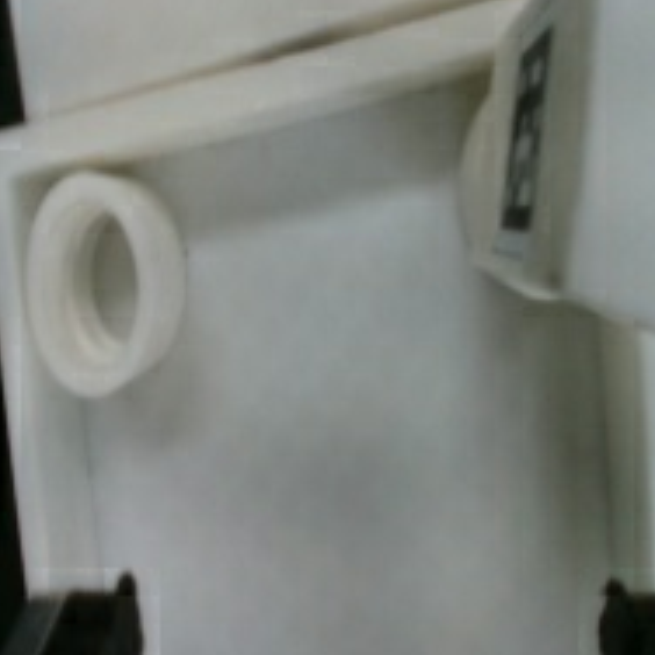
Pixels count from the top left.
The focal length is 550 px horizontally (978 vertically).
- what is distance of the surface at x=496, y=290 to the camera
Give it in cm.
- Roughly 15.9 cm.
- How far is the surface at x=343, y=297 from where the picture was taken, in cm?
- Roughly 16.2 cm.
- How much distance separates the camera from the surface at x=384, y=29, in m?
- Roughly 0.138 m.
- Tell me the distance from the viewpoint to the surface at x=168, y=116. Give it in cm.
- Roughly 13.9 cm.
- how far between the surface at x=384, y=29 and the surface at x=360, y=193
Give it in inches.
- Roughly 1.2 in.
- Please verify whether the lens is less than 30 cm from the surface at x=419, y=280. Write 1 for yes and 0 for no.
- 1
